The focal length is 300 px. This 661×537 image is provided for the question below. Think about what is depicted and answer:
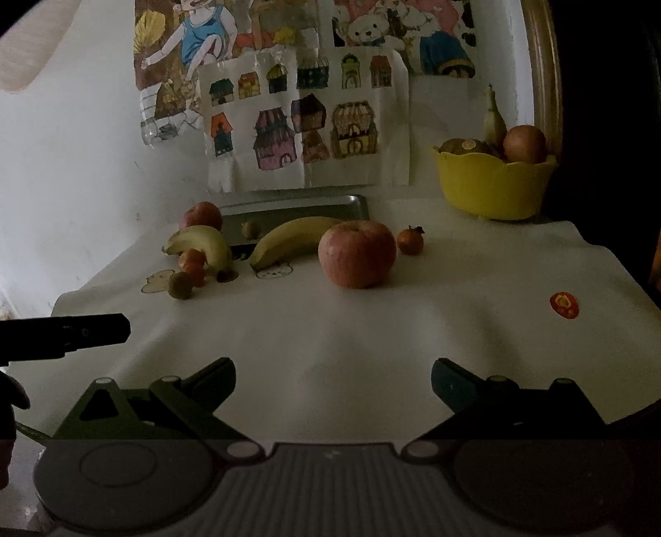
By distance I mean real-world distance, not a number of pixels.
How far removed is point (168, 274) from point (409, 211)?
37.0 cm

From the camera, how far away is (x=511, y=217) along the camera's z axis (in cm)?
37.8

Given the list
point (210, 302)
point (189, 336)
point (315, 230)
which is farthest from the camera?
point (315, 230)

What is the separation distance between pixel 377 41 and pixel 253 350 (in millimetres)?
529

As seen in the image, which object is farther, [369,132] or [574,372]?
[369,132]

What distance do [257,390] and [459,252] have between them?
0.26 metres

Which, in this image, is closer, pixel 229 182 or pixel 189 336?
pixel 189 336

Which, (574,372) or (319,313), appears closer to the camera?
(574,372)

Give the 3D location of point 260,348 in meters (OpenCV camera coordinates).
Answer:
(-0.055, 0.047, 0.219)

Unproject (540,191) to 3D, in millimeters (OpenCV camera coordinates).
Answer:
(297, -134, 352)

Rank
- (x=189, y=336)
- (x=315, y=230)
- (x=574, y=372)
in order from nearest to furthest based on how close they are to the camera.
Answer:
(x=574, y=372) < (x=189, y=336) < (x=315, y=230)

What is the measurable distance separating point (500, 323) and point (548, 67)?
0.45 meters

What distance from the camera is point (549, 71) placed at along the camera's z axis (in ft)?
1.01

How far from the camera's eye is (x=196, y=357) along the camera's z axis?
0.21 m

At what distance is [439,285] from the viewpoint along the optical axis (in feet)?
0.90

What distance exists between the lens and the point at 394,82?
0.45 meters

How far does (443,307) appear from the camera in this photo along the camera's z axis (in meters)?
0.24

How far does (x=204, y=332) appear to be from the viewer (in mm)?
243

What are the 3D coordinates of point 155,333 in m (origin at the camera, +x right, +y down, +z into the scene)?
(-0.164, 0.044, 0.245)

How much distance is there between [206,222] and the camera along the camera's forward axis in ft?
1.37

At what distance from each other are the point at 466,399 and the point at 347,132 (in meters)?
0.50

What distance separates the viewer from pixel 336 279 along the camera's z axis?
0.894 feet

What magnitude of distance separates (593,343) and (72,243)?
101.9cm
